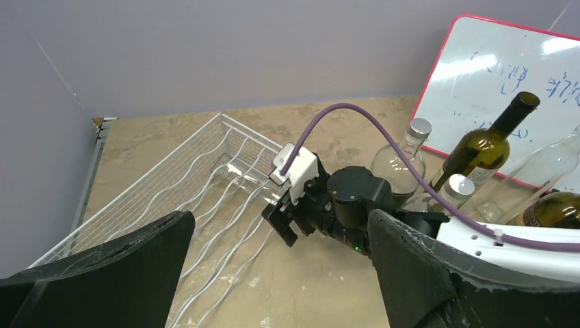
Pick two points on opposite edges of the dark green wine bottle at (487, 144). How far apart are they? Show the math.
True size ≈ 6.9 cm
Opposite edges: (472, 130), (505, 161)
Size in the image = √((505 - 472)² + (161 - 130)²) = 45 px
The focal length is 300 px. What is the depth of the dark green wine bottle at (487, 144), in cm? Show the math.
Distance = focal length × true size / size in the image = 300 × 6.9 / 45 = 46.0 cm
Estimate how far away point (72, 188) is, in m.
0.628
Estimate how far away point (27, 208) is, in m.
0.502
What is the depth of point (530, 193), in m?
0.530
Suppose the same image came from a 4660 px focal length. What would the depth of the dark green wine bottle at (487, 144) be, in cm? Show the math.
Distance = focal length × true size / size in the image = 4660 × 6.9 / 45 = 714.5 cm
